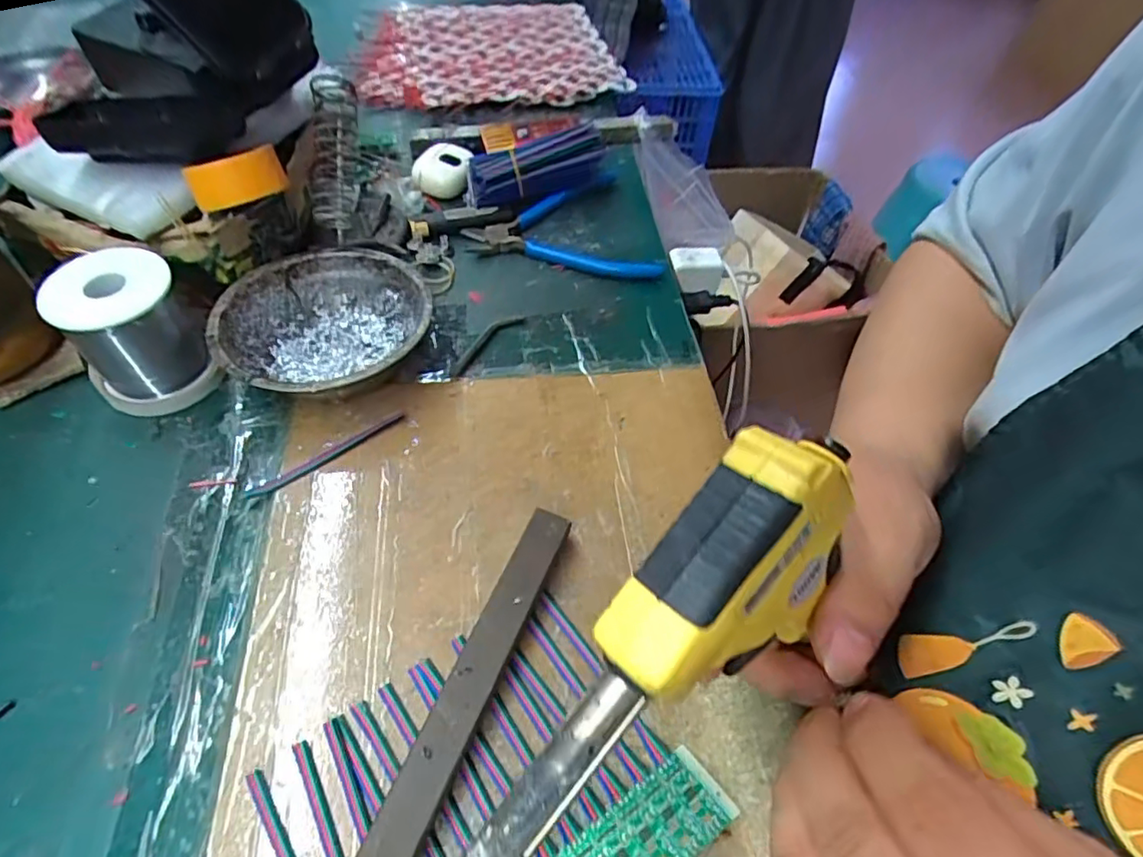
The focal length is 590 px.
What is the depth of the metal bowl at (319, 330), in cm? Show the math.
Edges: (208, 319), (432, 319)
Physical size across the line of sight ≈ 13.9 cm
Apparent size = 432 − 208 = 224 px
Depth = focal length × physical size ÷ apparent size = 590 × 13.9 ÷ 224 = 36.6 cm
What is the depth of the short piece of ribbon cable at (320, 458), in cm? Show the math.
Edges: (246, 497), (405, 417)
Physical size across the line of sight ≈ 10.2 cm
Apparent size = √((405 − 246)² + (497 − 417)²) = 178 px
Depth = focal length × physical size ÷ apparent size = 590 × 10.2 ÷ 178 = 33.8 cm
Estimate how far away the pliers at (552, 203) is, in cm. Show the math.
Edges: (461, 230), (665, 272)
Physical size across the line of sight ≈ 16.5 cm
Apparent size = √((665 − 461)² + (272 − 230)²) = 208 px
Depth = focal length × physical size ÷ apparent size = 590 × 16.5 ÷ 208 = 46.8 cm
